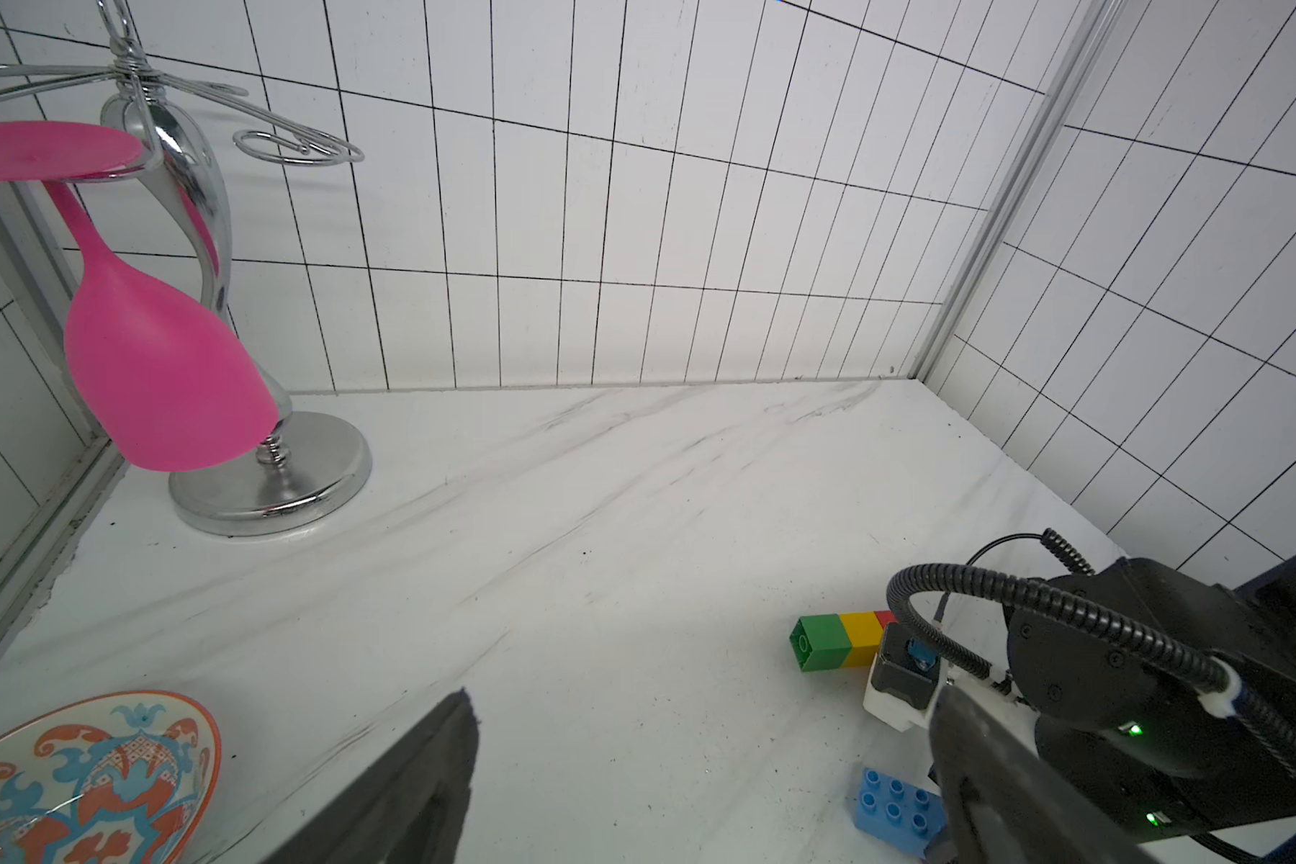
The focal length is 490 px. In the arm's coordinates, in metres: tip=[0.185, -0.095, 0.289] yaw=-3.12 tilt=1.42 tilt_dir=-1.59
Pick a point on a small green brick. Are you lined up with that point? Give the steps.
Small green brick: pixel (820, 640)
Where the gripper would land, going straight down: below the picture
Offset right in the picture ≈ 0.175 m
Offset up in the picture ≈ 0.191 m
Picture right, in the arm's axes = (cos(yaw), sin(yaw)) = (cos(-3.12), sin(-3.12)) = (-1.000, -0.022)
Picture up, in the arm's axes = (-sin(yaw), cos(yaw)) = (0.022, -1.000)
Move = offset right × picture right + offset up × picture up = 0.175 × (-1.000, -0.022) + 0.191 × (0.022, -1.000) = (-0.171, -0.195) m
New position = tip + move = (0.185, -0.095) + (-0.171, -0.195) = (0.014, -0.290) m
Distance to move = √((-0.171)² + (-0.195)²) = 0.259 m
Lined up (within 0.02 m)? 0.259 ≥ 0.02, so no
